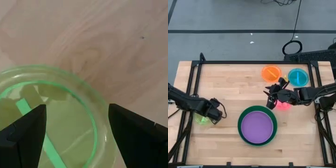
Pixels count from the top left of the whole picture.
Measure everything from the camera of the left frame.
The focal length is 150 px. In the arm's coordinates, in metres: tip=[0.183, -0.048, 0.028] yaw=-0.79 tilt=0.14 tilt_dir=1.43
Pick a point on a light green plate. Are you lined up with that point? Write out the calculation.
Light green plate: at (63, 123)
Where the gripper would land: (76, 94)
Offset right in the picture ≈ -0.013 m
Offset up in the picture ≈ -0.033 m
Picture right, in the arm's axes = (cos(yaw), sin(yaw)) = (cos(-0.79), sin(-0.79)) = (0.704, -0.710)
Picture up, in the arm's axes = (-sin(yaw), cos(yaw)) = (0.710, 0.704)
Move = offset right × picture right + offset up × picture up = -0.013 × (0.704, -0.710) + (-0.033) × (0.710, 0.704) = (-0.033, -0.014) m
Target = tip + move = (0.183, -0.048) + (-0.033, -0.014) = (0.150, -0.062) m
Distance to move = √((-0.033)² + (-0.014)²) = 0.036 m
Lined up (within 0.02 m)? 0.036 ≥ 0.02, so no
